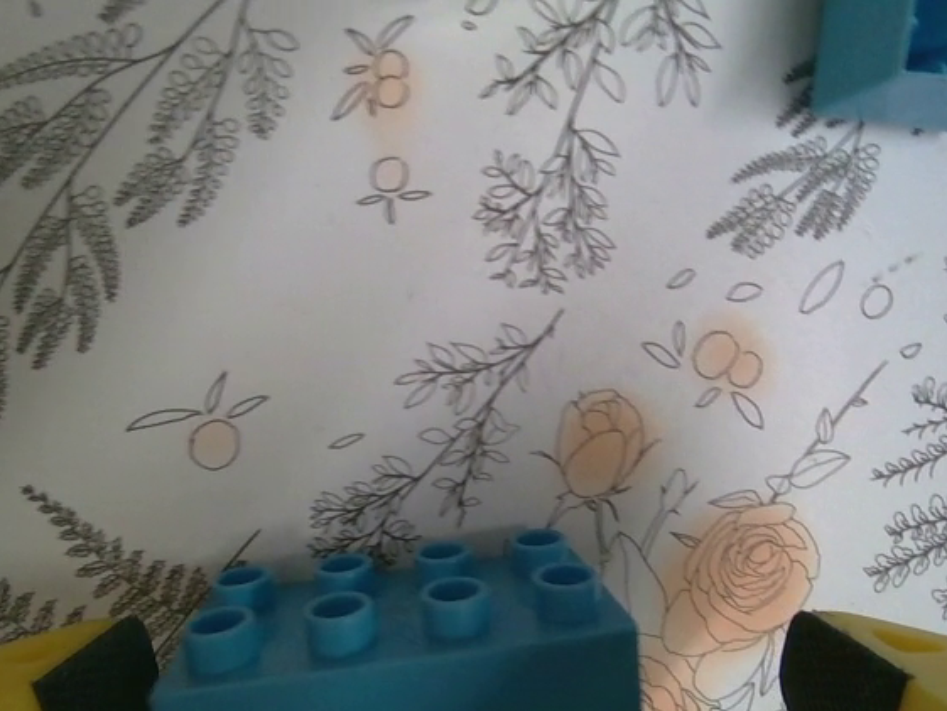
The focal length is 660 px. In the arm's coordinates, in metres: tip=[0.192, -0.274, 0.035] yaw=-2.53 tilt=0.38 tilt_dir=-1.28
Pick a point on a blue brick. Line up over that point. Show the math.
Blue brick: at (400, 678)
Where the gripper would land: (467, 647)
Offset right in the image ≈ -0.010 m
Offset up in the image ≈ 0.001 m
Image right, in the arm's axes = (cos(yaw), sin(yaw)) = (cos(-2.53), sin(-2.53)) = (-0.819, -0.574)
Image up, in the arm's axes = (-sin(yaw), cos(yaw)) = (0.574, -0.819)
Move = offset right * image right + offset up * image up = -0.010 * (-0.819, -0.574) + 0.001 * (0.574, -0.819) = (0.009, 0.005) m
Goal = tip + move = (0.192, -0.274) + (0.009, 0.005) = (0.201, -0.269) m
Distance to move = sqrt(0.009^2 + 0.005^2) = 0.010 m
Already lined up (within 0.02 m)? 0.010 < 0.02, so yes
